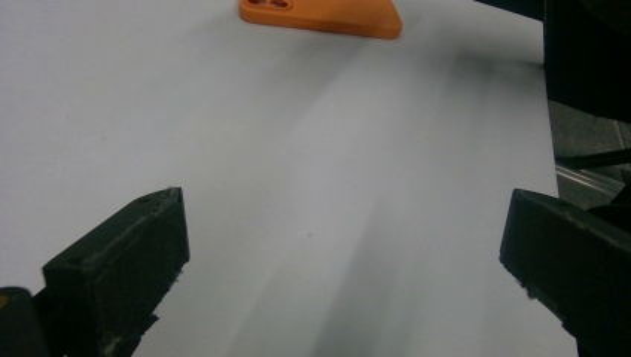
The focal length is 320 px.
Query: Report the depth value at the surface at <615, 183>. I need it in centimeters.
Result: Around 128.8 centimeters
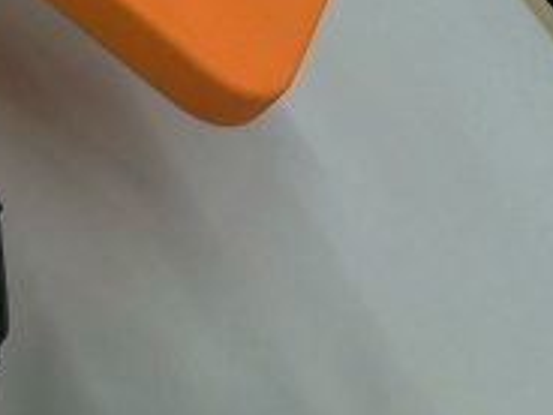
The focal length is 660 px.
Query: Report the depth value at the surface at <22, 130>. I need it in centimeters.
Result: Around 16.2 centimeters
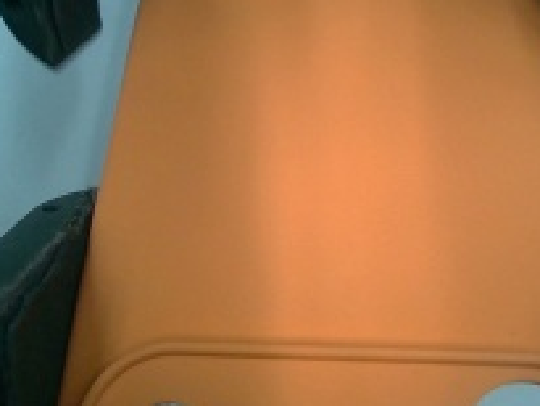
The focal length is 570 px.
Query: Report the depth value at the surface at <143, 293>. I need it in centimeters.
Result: Around 7.3 centimeters
